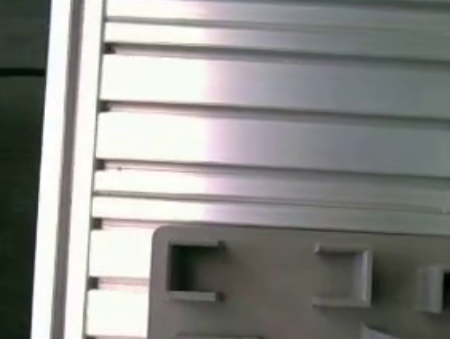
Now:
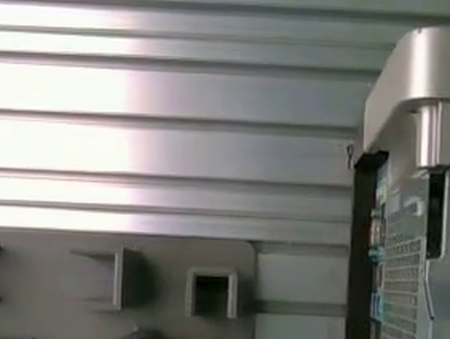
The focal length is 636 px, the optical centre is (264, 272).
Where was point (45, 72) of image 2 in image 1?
[267, 69]
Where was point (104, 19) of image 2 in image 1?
[326, 17]
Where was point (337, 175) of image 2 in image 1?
out of view
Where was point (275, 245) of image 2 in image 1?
out of view
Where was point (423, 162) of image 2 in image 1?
out of view
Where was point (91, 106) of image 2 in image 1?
[314, 103]
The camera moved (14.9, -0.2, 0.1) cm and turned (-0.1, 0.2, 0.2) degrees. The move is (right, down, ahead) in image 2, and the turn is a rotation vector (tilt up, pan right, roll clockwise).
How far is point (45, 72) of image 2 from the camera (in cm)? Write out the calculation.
In image 1: (267, 69)
Lens distortion: small
Corrected for the turn = (267, 69) rotated by (0.1, -0.2, -0.2) degrees = (264, 68)
Parallax in x = 264 − 45 = 219 px
Pixels from centre = 264 − 264 = 0 px
Depth = (focal length × move right − pixels from centre × move ahead) ÷ parallax = (636 × 14.9 − 0 × 0.1) ÷ 219 = (9476.4 − 0) ÷ 219 = 9476.4 ÷ 219 = 43.3 cm
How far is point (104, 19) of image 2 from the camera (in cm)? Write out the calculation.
In image 1: (326, 17)
Lens distortion: small
Corrected for the turn = (326, 17) rotated by (0.1, -0.2, -0.2) degrees = (323, 16)
Parallax in x = 323 − 104 = 219 px
Pixels from centre = 323 − 264 = 59 px
Depth = (focal length × move right − pixels from centre × move ahead) ÷ parallax = (636 × 14.9 − 59 × 0.1) ÷ 219 = (9476.4 − 5.9) ÷ 219 = 9470.5 ÷ 219 = 43.2 cm
